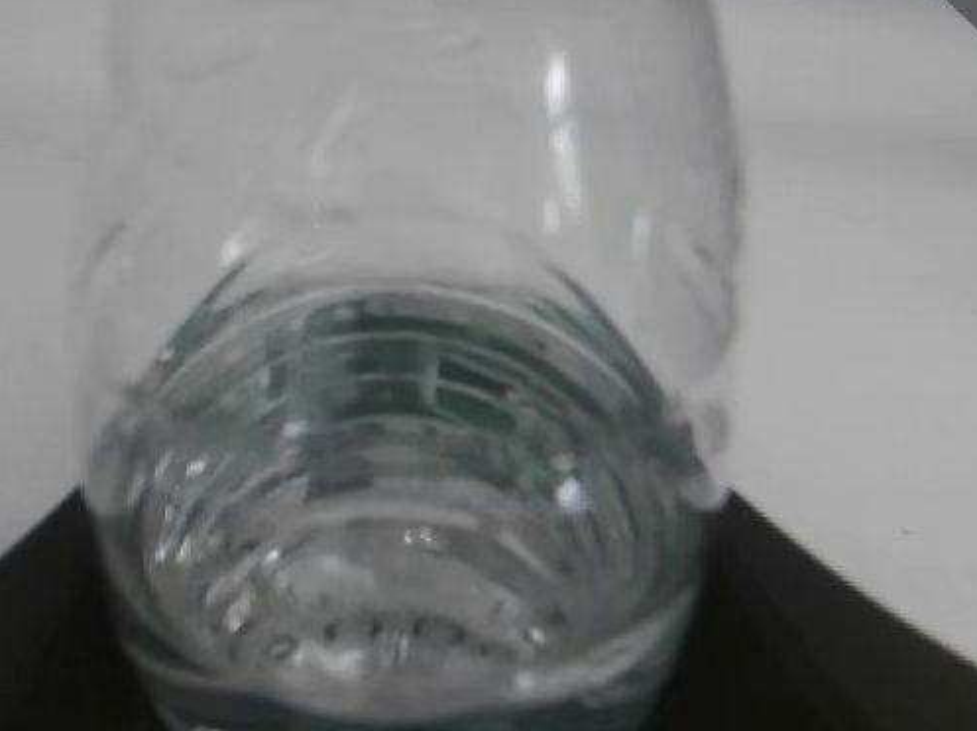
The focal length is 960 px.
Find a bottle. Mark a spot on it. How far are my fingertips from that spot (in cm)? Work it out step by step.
Where the fingertips would meet: at (395, 513), depth ≈ 12.0 cm
Bottle: at (441, 224), depth ≈ 30.8 cm
Ahead = object depth - fingertip depth = 30.8 - 12.0 = 18.8 cm
Right of the fingertips ≈ 1.9 cm
Down from the fingertips ≈ -3.6 cm
Distance = √(ahead² + right² + down²) = √(18.8² + 1.9² + (-3.6)²) = 19.2 cm
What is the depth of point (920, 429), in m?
0.23
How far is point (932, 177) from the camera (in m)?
0.34
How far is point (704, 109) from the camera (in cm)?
38.2
